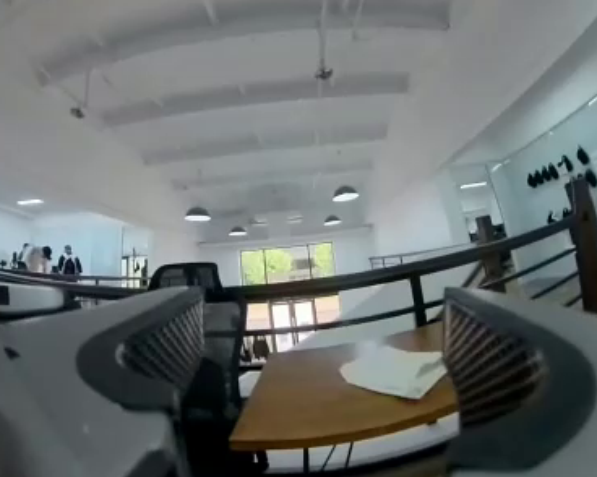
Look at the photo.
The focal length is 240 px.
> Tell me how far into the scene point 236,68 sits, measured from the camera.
9.9 feet
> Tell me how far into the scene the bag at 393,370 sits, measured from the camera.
2.3 feet
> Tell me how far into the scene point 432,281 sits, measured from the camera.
9.7 feet
